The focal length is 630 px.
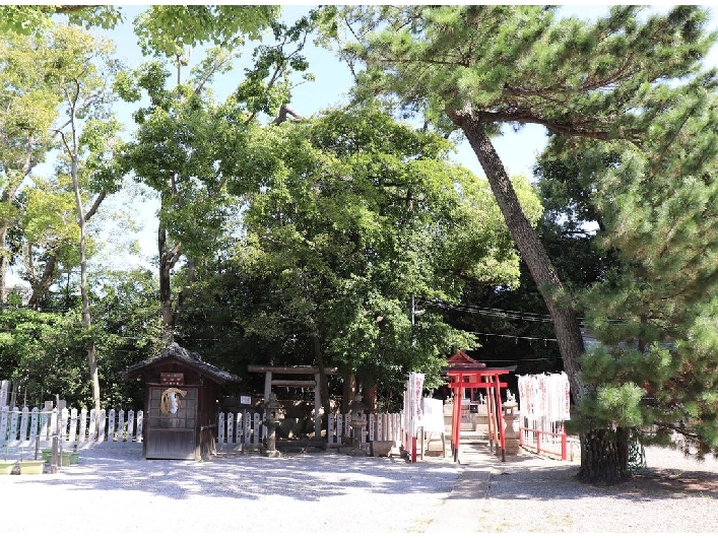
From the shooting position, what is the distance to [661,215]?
7796mm

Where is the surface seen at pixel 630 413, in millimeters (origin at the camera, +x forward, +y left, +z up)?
(7481, -3198, -1708)

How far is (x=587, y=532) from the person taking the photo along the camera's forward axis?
620cm

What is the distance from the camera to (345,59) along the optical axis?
39.4 feet

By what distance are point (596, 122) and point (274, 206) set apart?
8031mm

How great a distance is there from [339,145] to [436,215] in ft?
10.1

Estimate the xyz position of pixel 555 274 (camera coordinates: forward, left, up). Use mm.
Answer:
(10129, -3137, -90)

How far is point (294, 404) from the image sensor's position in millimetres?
18028

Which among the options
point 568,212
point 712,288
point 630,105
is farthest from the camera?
point 568,212

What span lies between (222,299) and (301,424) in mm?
4125

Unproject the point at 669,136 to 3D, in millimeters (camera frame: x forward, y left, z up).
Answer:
(8311, -4067, 1735)

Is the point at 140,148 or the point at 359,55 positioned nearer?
the point at 359,55

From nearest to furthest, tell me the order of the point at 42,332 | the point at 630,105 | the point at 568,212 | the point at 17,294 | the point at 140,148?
the point at 630,105, the point at 140,148, the point at 42,332, the point at 17,294, the point at 568,212

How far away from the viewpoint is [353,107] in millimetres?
13547

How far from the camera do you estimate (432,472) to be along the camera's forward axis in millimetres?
11224

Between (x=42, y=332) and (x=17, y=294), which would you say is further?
(x=17, y=294)

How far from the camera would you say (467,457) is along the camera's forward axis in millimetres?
13801

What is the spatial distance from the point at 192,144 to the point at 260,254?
3.23 metres

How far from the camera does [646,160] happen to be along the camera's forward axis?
338 inches

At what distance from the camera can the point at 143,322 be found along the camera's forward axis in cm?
1805

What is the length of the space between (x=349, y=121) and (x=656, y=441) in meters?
10.1

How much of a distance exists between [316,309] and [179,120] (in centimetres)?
531
